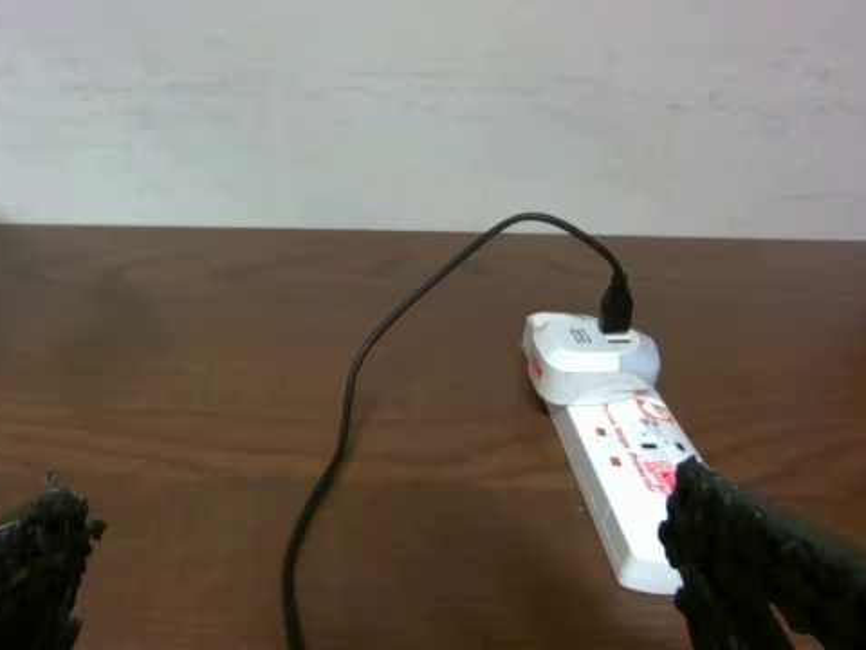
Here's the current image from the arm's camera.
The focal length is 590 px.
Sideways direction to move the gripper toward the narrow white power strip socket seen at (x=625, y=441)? right
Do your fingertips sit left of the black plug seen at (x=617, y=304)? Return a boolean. true
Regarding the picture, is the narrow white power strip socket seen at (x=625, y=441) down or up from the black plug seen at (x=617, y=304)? down
